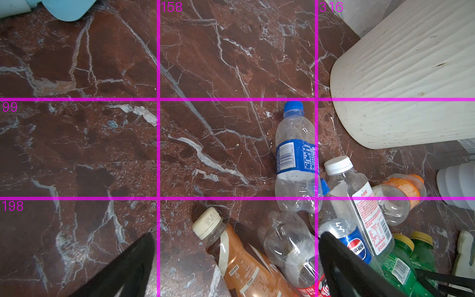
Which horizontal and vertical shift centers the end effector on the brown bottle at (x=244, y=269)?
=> Right by 0.9 centimeters and down by 9.8 centimeters.
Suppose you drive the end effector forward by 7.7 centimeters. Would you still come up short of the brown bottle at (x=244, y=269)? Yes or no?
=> No.
